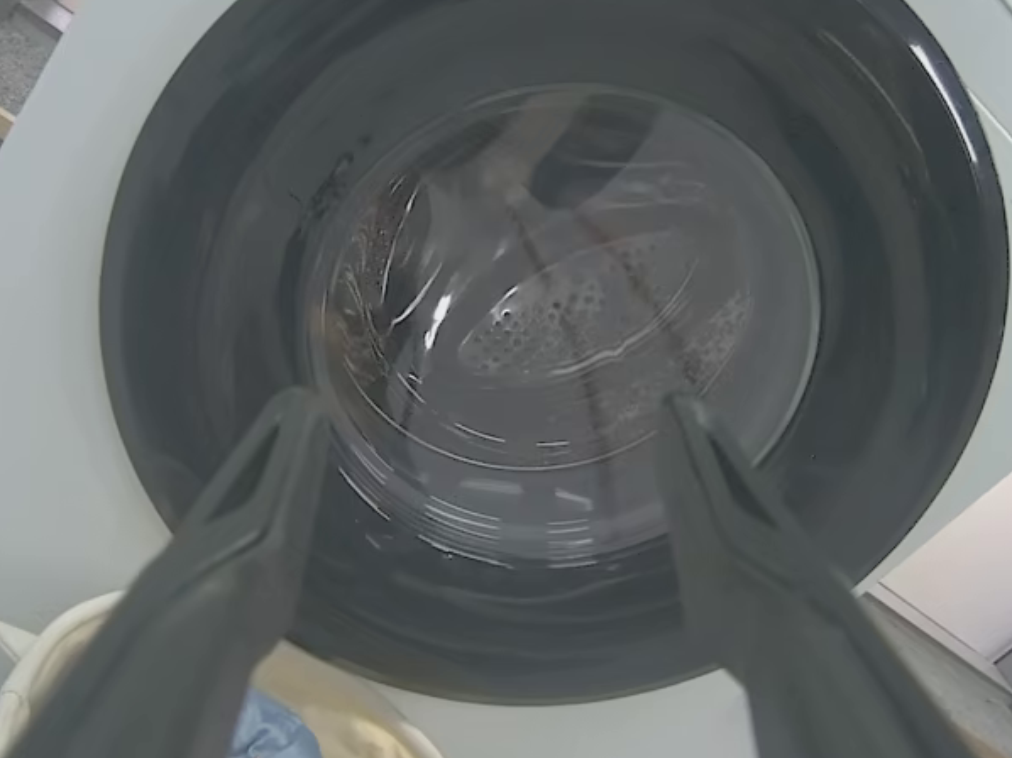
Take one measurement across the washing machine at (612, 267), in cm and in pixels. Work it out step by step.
Physical size: about 60.1 cm
Edge pixels: (85, 1), (1011, 469)
Size in pixels = sqrt((1011 - 85)^2 + (469 - 1)^2) = 1038 px
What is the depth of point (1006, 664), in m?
2.00
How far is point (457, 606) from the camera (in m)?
0.52
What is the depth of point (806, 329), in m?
0.49
